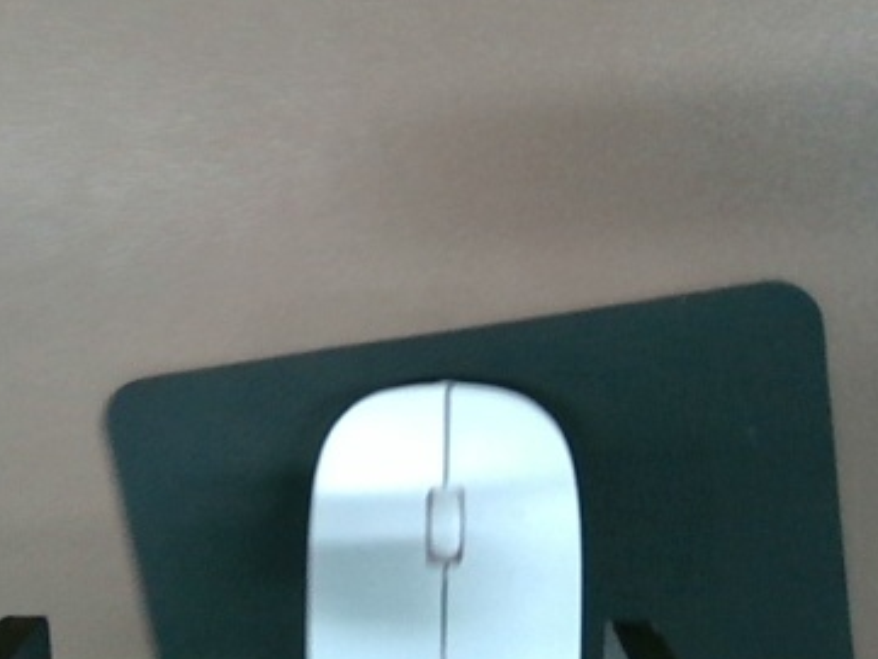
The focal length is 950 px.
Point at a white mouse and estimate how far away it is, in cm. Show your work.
Location: (441, 618)
Opposite edges: (307, 623), (580, 623)
Apparent size = 580 − 307 = 273 px
Real size ≈ 5.6 cm
Depth = focal length × real size ÷ apparent size = 950 × 5.6 ÷ 273 = 19.5 cm
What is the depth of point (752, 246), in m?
0.204
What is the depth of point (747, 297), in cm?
20.5
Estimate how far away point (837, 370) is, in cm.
20.7
